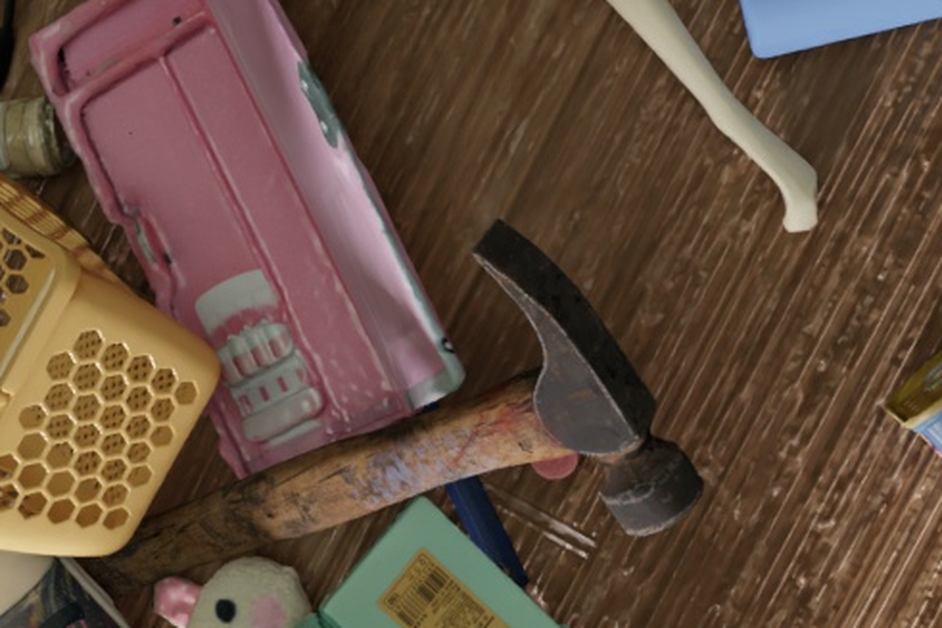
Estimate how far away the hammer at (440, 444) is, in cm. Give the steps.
Edges: (114, 595), (536, 244)
Physical size across the line of sight ≈ 22.1 cm
Size in pixels = √((536 - 114)² + (595 - 244)²) = 549 px
Focal length ≈ 1760 px
Distance from the camera = focal length × physical size / size in pixels = 1760 × 22.1 / 549 = 70.8 cm
